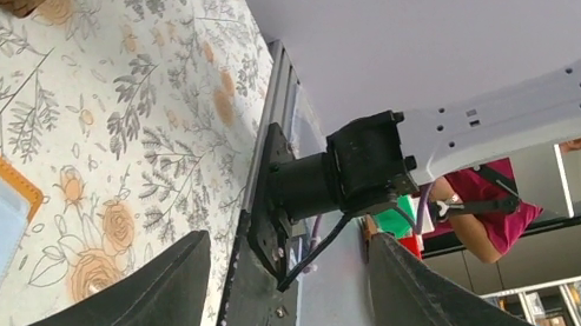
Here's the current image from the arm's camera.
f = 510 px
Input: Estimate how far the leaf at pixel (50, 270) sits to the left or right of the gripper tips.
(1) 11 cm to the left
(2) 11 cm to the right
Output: (1)
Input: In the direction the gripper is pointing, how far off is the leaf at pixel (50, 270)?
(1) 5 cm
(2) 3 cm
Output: (2)
